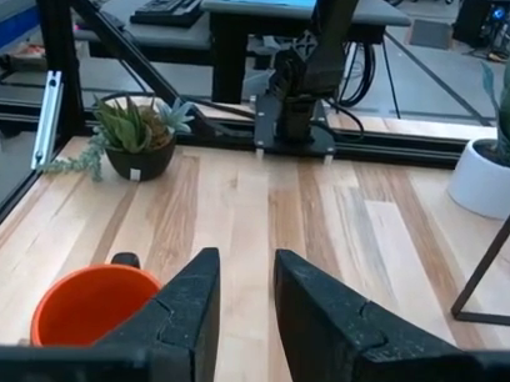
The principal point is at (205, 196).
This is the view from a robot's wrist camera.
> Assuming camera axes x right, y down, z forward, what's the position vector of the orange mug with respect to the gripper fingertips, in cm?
(-9.2, 5.4, 18.3)
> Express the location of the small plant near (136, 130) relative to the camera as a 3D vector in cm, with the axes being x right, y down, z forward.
(-9.0, -8.5, 50.9)
